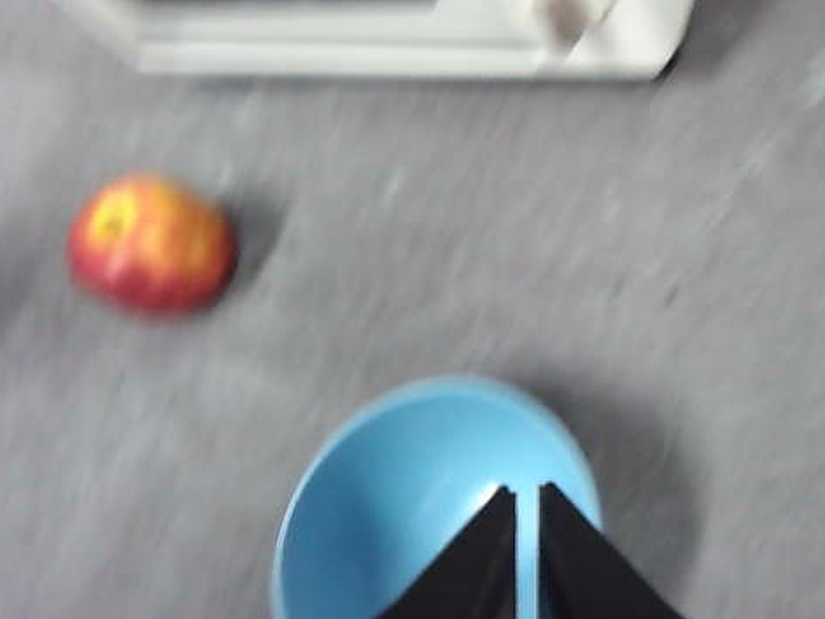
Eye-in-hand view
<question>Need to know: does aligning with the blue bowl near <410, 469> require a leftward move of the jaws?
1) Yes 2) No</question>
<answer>1</answer>
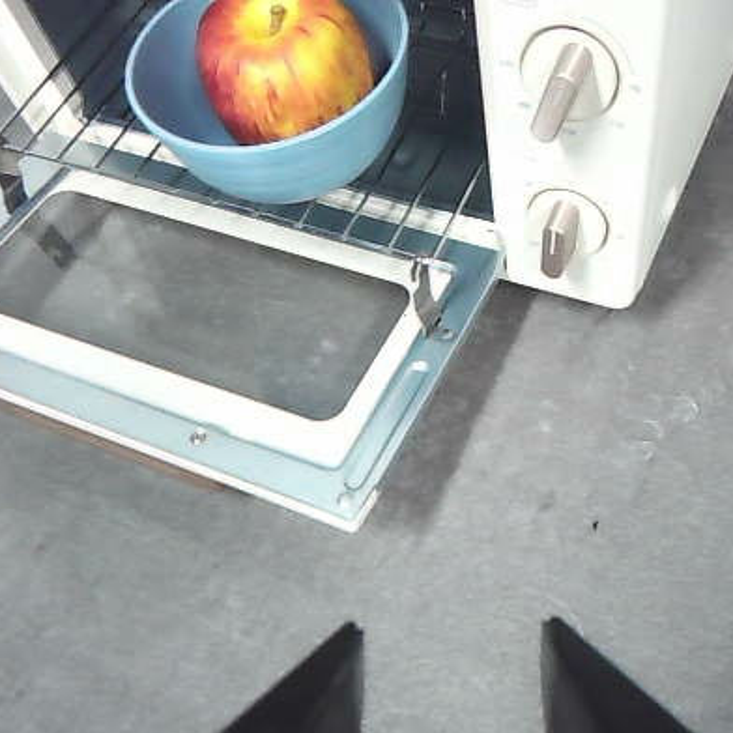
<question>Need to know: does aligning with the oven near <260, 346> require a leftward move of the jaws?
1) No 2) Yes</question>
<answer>2</answer>
